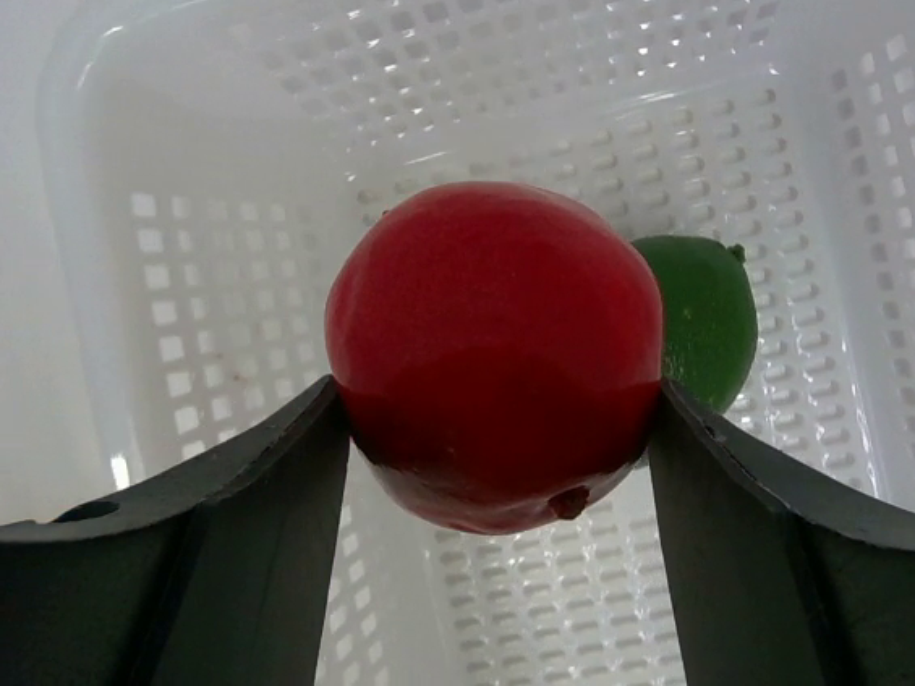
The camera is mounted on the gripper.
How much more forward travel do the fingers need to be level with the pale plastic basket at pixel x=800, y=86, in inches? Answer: About 5.2 inches, forward only.
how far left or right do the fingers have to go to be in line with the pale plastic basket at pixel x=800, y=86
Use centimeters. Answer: That's 11.0 centimeters right.
